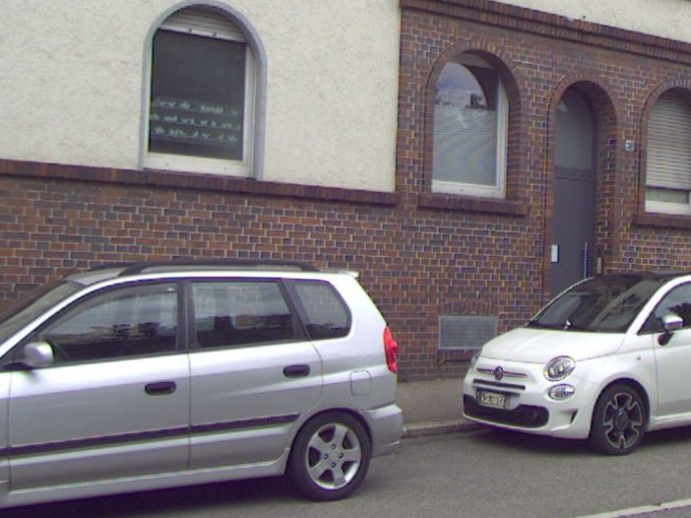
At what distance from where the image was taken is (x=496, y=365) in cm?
848

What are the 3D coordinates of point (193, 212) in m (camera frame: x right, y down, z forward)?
(-1.58, -0.47, 10.51)

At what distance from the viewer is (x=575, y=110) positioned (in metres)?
13.7

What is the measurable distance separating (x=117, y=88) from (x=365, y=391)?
4.86 meters

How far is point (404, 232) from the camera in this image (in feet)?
38.7

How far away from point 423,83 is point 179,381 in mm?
6581

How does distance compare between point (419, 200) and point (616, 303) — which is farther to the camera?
point (419, 200)

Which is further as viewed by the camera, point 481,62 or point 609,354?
point 481,62

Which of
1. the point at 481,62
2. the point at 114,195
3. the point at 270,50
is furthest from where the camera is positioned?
the point at 481,62

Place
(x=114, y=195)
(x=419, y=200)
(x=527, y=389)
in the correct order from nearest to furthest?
(x=527, y=389)
(x=114, y=195)
(x=419, y=200)

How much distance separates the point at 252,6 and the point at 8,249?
358cm

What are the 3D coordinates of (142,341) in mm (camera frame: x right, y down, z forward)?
(-1403, 553, 6992)

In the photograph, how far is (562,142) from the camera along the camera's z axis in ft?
44.3

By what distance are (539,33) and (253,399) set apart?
8.00 meters

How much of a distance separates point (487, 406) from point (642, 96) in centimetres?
676

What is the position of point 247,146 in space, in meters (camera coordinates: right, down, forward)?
(-1.07, -1.18, 10.98)

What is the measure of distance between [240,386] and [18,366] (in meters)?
1.35

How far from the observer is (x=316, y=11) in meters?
11.2

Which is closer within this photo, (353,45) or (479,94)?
(353,45)

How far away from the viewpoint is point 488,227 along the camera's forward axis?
1244 cm

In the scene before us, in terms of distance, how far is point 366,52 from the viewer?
38.0 feet

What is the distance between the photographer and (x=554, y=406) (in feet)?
26.6

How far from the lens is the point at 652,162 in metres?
14.1
